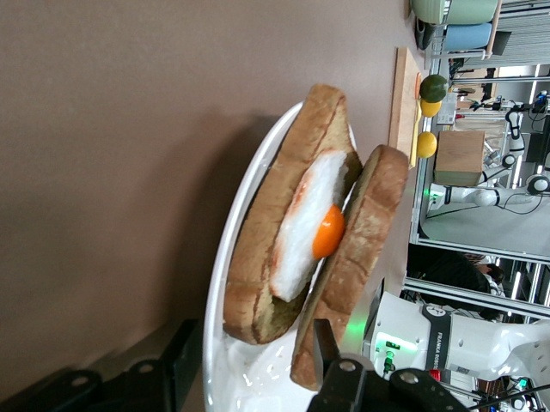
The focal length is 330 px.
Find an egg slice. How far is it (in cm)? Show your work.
Pixel: (310, 233)
Endpoints: (282, 298), (344, 152)
Apparent size = √((344 − 282)² + (298 − 152)²) = 159 px
Physical size ≈ 8.8 cm
Distance from the camera = focal length × physical size ÷ apparent size = 330 × 8.8 ÷ 159 = 18.3 cm
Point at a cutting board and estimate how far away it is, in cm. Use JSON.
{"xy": [406, 109], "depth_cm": 67.0}
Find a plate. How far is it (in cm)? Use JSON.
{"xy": [247, 377], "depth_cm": 18.3}
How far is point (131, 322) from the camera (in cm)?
13.3
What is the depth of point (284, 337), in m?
0.23
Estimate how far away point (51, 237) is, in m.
0.10
